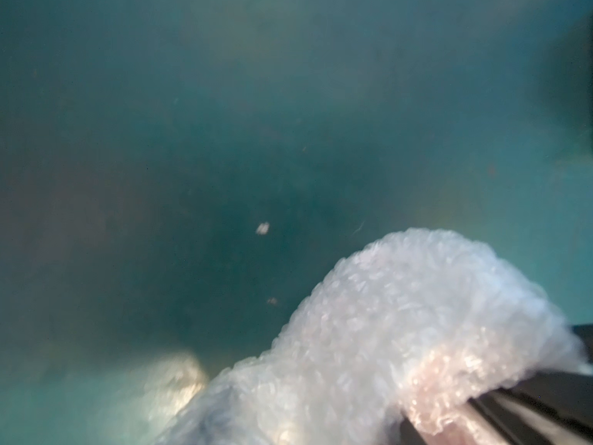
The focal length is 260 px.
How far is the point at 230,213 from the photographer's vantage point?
13.8cm

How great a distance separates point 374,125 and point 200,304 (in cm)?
13.6

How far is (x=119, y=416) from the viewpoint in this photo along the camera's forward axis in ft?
0.42

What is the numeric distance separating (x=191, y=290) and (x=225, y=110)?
0.09 metres

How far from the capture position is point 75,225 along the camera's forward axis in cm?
12.3

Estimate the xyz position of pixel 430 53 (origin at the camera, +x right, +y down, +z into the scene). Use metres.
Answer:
(0.085, -0.100, 0.162)

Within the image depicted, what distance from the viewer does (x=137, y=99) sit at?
0.13 metres

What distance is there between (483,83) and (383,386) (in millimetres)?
191

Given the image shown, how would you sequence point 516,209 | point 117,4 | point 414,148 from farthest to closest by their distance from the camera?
point 516,209
point 414,148
point 117,4

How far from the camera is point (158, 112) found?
0.13m

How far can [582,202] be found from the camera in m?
0.20

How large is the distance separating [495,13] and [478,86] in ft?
0.16

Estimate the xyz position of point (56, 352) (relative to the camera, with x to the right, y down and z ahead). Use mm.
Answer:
(-111, 56, 123)

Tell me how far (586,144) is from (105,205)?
332 millimetres

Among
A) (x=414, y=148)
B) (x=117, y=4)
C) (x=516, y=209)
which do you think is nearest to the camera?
(x=117, y=4)

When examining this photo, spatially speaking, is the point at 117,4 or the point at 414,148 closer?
the point at 117,4

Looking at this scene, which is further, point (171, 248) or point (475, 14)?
point (475, 14)

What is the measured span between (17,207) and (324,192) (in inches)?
5.60

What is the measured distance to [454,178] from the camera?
170 mm

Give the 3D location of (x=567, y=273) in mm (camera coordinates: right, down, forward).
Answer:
(218, 38, 199)

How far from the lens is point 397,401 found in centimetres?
9.4

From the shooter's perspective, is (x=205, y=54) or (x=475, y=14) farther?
(x=475, y=14)

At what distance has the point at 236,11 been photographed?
13.5 centimetres
